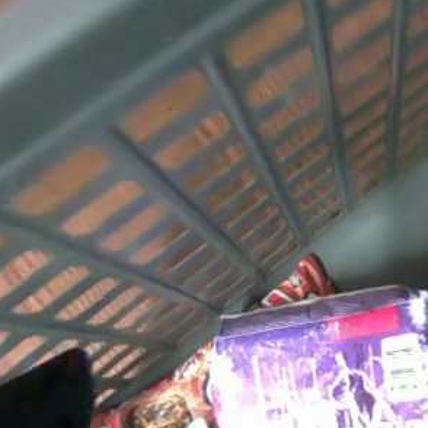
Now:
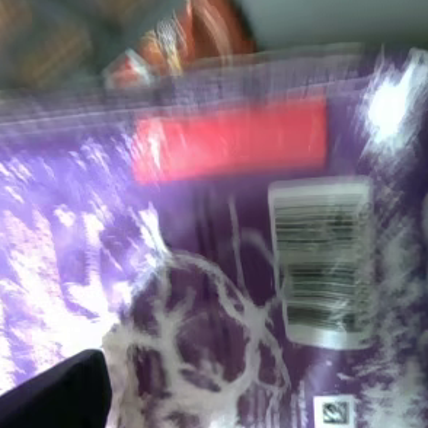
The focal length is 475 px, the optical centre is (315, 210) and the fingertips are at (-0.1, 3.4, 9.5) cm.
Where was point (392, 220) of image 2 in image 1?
[424, 348]
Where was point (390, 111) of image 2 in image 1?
[418, 308]
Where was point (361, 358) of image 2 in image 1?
[422, 402]
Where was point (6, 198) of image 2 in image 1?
[273, 356]
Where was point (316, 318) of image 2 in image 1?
[402, 389]
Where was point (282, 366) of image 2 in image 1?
[392, 414]
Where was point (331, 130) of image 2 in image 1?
[400, 316]
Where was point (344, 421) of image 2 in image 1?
out of view
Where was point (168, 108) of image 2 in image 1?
[334, 313]
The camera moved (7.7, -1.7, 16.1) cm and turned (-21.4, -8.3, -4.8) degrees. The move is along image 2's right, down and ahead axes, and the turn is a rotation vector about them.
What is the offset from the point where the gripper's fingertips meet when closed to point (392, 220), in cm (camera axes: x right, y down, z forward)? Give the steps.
Same point in image 1: (424, 348)
Lens distortion: small
Without the rotation = (424, 348) rotated by (21.4, 8.3, 4.8) degrees = (489, 180)
Disparity in x = 489 − 392 = 97 px
Pixels from centre = 489 − 315 = 174 px
Depth = (focal length × move right − pixels from centre × move ahead) / disparity = (475 × 7.7 − 174 × 16.1) / 97 = (3657.5 − 2801.4) / 97 = 856.1 / 97 = 8.8 cm
Right of the camera = (x − centre x) × depth / focal length = (392 − 315) × 8.8 / 475 = 1.4 cm
Down from the camera = (y − centre y) × depth / focal length = (220 − 210) × 8.8 / 475 = 0.2 cm
Offset = (right, down, depth) − fingertips = (1.4, 0.2, 8.8) − (-0.1, 3.4, 9.5) = (1.5, -3.2, -0.7) cm
Between the fingers? no
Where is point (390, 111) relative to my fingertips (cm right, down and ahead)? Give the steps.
Same point in image 1: (418, 308)
Lens distortion: small
Without the rotation = (418, 308) rotated by (21.4, 8.3, 4.8) degrees = (491, 140)
Disparity in x = 491 − 390 = 101 px
Pixels from centre = 491 − 315 = 176 px
Depth = (focal length × move right − pixels from centre × move ahead) / disparity = (475 × 7.7 − 176 × 16.1) / 101 = (3657.5 − 2833.6) / 101 = 823.9 / 101 = 8.2 cm
Right of the camera = (x − centre x) × depth / focal length = (390 − 315) × 8.2 / 475 = 1.3 cm
Down from the camera = (y − centre y) × depth / focal length = (111 − 210) × 8.2 / 475 = -1.7 cm
Offset = (right, down, depth) − fingertips = (1.3, -1.7, 8.2) − (-0.1, 3.4, 9.5) = (1.4, -5.1, -1.3) cm
Between the fingers? no
